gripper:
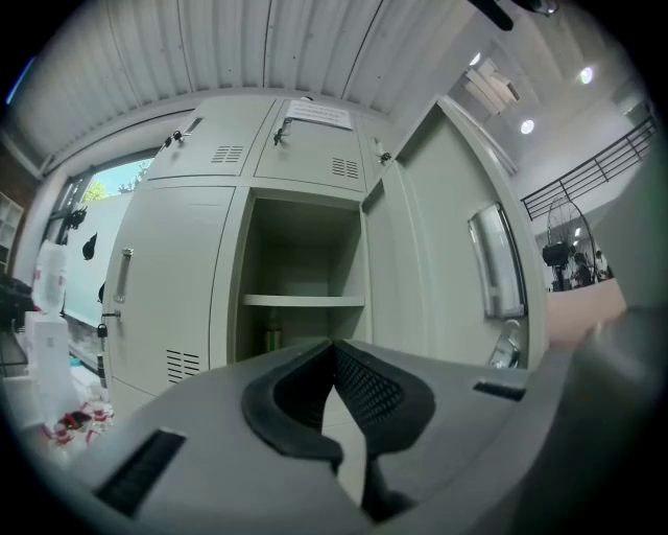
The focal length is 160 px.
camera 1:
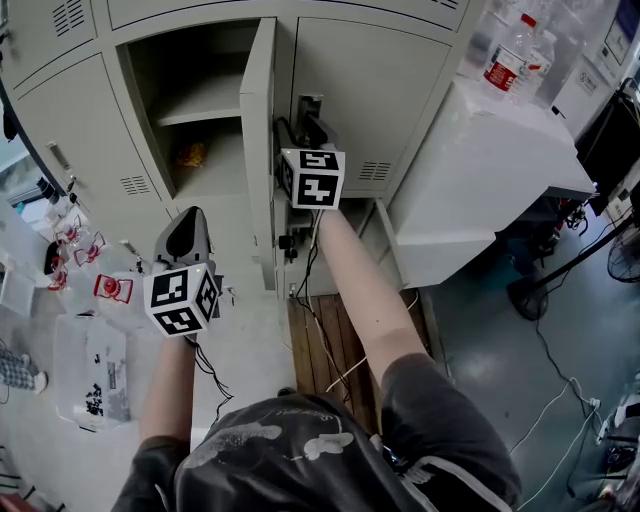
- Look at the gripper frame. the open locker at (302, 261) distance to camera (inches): 25.9
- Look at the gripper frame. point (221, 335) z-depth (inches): 8.2
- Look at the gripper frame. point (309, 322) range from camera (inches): 24.4
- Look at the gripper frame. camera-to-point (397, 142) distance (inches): 18.7
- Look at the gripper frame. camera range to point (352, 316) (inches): 15.4
